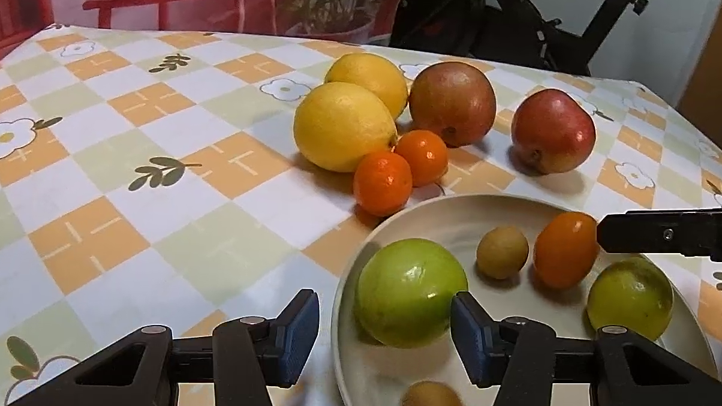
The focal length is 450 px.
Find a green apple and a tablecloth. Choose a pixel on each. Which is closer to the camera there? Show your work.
Green apple: pixel (411, 292), depth: about 15.4 cm
Tablecloth: pixel (90, 174), depth: about 24.1 cm
Compare the depths: 15.4 < 24.1
Closer to the camera: green apple
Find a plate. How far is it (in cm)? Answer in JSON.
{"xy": [450, 210], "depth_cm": 24.3}
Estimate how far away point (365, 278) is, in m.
0.16
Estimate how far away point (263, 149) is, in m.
0.30
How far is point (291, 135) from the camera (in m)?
0.32
